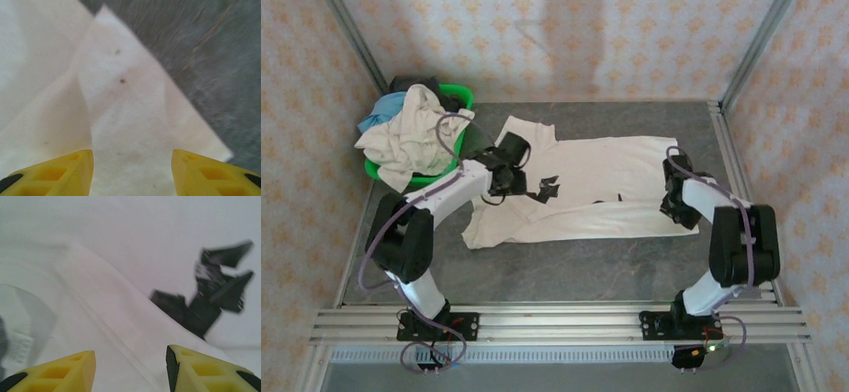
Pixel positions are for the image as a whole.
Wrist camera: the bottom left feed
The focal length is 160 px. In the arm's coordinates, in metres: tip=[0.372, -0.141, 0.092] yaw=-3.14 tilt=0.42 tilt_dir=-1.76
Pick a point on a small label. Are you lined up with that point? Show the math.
Small label: pixel (18, 347)
Going straight down, the gripper lands at: (124, 324)
Gap right in the image ≈ -0.115 m
Gap up in the image ≈ -0.023 m
Image right, in the arm's axes = (cos(yaw), sin(yaw)) = (cos(-3.14), sin(-3.14)) = (-1.000, -0.002)
Image up, in the arm's axes = (-sin(yaw), cos(yaw)) = (0.002, -1.000)
Move = gap right × image right + gap up × image up = -0.115 × (-1.000, -0.002) + (-0.023) × (0.002, -1.000) = (0.115, 0.023) m
Target = tip + move = (0.372, -0.141) + (0.115, 0.023) = (0.487, -0.118) m
Distance to move = √(0.115² + 0.023²) = 0.117 m
Lined up (within 0.02 m)? 0.117 ≥ 0.02, so no
